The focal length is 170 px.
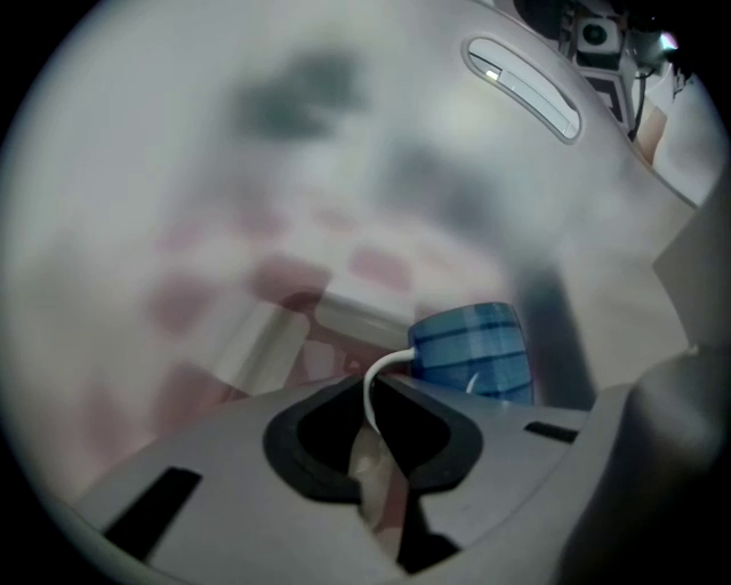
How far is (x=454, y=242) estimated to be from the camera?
0.248m

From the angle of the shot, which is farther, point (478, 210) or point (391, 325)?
point (478, 210)

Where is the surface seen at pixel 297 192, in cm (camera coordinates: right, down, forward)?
(-9.7, -14.7, 22.5)

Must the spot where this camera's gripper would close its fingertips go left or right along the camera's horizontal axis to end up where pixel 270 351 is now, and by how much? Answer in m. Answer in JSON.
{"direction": "left", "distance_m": 0.083}

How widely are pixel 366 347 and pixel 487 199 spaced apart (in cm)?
28.1

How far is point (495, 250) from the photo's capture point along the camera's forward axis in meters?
0.247

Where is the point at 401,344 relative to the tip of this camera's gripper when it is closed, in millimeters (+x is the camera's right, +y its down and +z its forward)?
(28, -4, 47)

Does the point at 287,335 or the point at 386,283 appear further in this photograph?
the point at 386,283

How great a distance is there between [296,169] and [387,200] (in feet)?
0.462

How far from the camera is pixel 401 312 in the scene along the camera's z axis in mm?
175

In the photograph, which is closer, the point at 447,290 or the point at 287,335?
the point at 287,335

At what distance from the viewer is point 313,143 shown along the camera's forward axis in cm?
18.8

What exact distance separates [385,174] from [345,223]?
0.302 ft

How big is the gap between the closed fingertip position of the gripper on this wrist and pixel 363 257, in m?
0.130

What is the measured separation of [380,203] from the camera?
23.7 cm

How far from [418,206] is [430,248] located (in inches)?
2.64

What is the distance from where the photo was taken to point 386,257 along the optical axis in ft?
0.686

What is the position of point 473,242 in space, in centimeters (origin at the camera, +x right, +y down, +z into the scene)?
(18.0, -8.1, 24.9)

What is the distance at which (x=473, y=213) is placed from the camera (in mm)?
231

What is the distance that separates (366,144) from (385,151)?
28 mm

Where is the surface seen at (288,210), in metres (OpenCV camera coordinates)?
(-0.102, -0.110, 0.211)

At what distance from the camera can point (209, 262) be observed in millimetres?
146

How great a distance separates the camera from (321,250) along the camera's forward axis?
190mm

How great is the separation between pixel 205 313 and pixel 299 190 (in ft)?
0.667
